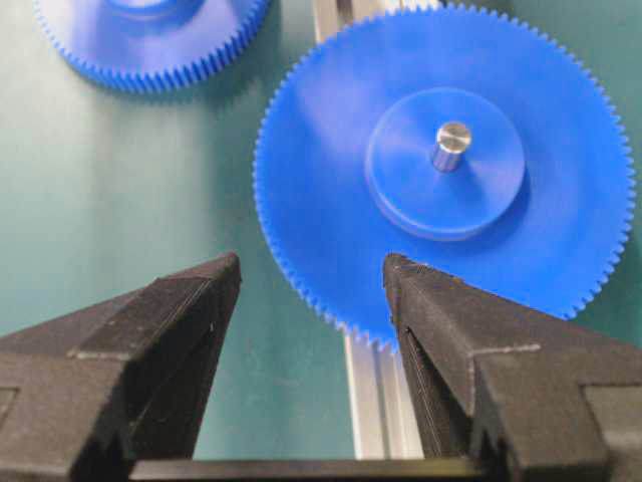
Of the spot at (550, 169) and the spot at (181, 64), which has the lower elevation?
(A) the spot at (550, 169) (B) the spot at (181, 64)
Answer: B
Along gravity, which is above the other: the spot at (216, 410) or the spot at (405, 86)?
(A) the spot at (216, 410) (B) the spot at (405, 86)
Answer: B
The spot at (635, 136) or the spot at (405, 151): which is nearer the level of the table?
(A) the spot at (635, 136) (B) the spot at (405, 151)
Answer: A
